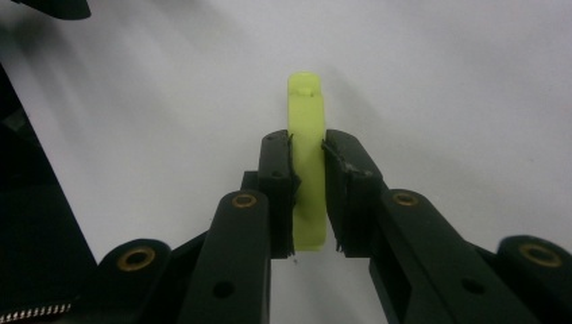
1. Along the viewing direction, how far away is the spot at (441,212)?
111 mm.
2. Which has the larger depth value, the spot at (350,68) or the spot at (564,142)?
The spot at (350,68).
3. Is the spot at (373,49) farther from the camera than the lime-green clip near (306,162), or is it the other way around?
The spot at (373,49).
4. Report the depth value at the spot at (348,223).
75 mm.
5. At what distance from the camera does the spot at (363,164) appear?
77 mm.
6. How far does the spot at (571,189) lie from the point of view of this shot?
100 mm.
